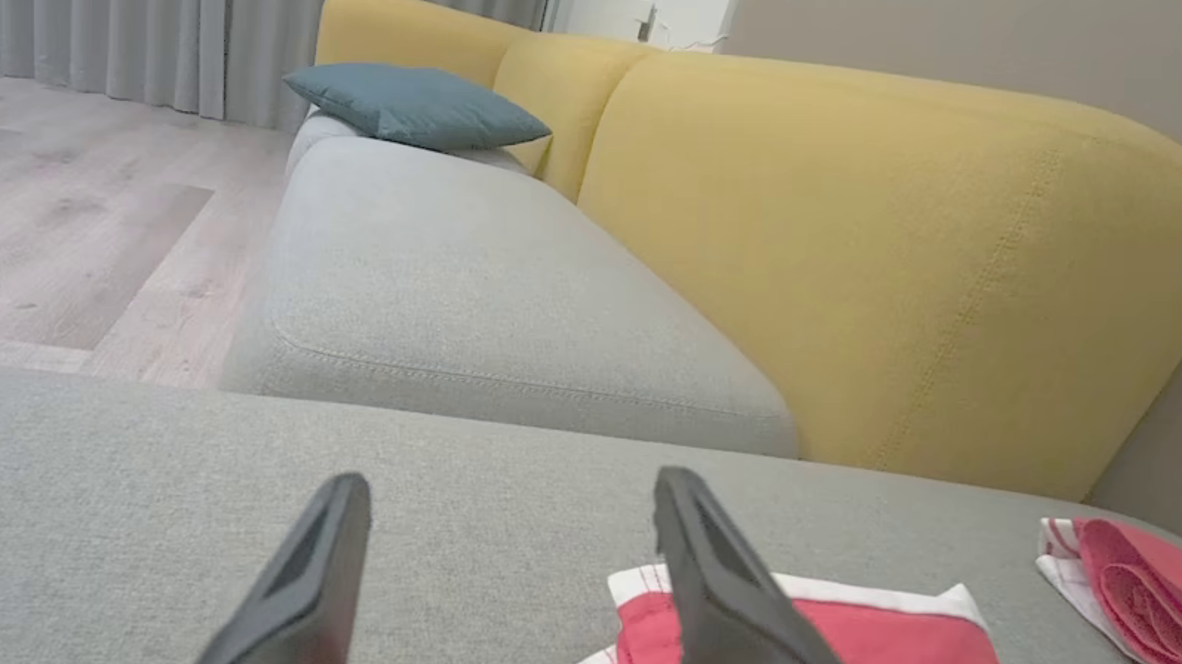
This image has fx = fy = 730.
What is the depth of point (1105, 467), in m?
0.767
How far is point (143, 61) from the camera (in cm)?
317.2
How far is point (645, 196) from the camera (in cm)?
127.3
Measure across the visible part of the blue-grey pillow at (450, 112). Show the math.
Actual size ≈ 65.5 cm
Endpoints: (285, 79), (549, 132)
Size in the image = √((549 − 285)² + (132 − 79)²) = 269 px
